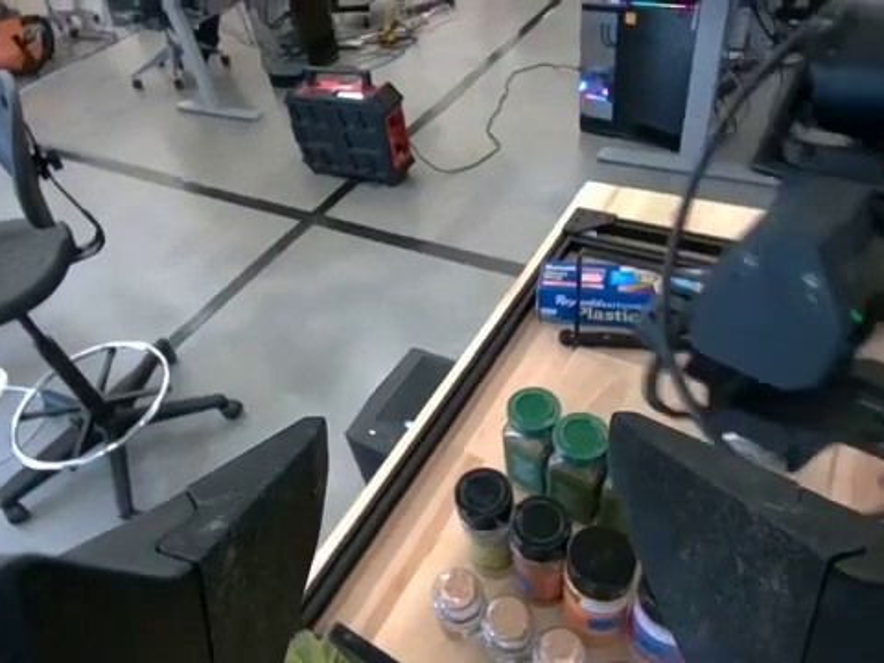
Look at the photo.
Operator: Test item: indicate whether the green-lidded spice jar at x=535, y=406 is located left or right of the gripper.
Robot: Right.
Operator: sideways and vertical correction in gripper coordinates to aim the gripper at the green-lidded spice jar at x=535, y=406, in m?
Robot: 0.092m right and 0.165m down.
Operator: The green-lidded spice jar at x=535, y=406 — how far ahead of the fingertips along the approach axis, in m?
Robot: 0.345m.
